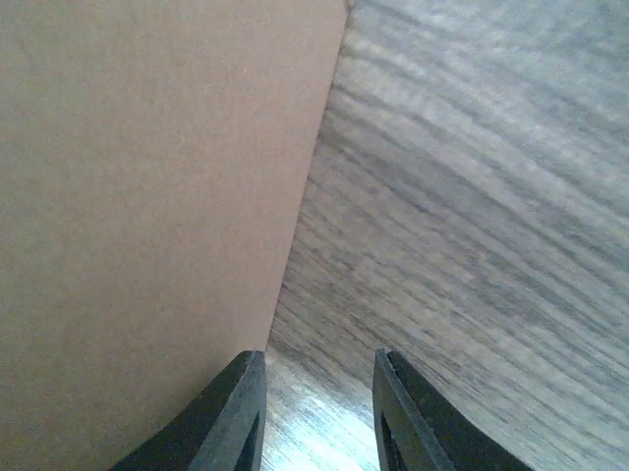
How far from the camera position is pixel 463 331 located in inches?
4.62

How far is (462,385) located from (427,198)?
5.9 centimetres

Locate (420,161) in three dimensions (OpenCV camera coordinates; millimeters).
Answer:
(35, -24, 124)

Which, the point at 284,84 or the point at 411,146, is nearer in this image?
the point at 284,84

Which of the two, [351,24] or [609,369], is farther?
[351,24]

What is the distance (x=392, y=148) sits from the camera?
126 millimetres

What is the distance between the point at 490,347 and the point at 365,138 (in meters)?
0.08

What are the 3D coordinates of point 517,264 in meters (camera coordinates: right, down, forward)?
(0.062, 0.009, 0.115)

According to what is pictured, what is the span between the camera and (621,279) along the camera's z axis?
10.8 centimetres

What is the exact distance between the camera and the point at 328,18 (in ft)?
0.40

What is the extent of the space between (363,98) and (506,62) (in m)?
0.05

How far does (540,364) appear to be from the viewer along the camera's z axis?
112mm

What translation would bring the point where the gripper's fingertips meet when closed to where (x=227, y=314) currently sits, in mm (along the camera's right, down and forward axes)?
(-23, -14, 2)

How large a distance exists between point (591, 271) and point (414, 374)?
2.78 inches

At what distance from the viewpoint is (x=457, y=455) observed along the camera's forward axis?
5.3cm

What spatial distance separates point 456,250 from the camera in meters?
0.12

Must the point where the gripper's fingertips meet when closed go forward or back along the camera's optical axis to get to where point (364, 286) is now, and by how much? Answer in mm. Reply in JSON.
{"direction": "forward", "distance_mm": 30}

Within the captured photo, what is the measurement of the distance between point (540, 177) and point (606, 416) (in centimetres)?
7.1

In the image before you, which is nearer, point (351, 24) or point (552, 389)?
point (552, 389)

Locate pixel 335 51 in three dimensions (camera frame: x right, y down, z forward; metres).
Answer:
(0.008, -0.063, 0.130)

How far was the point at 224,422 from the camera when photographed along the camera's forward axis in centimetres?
6.5

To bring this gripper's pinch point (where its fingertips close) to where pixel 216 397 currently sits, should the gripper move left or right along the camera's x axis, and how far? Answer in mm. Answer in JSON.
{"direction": "left", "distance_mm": 19}

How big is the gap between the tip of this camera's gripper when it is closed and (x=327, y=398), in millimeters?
36

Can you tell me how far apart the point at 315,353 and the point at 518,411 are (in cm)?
6.3

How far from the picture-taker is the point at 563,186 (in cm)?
11.3
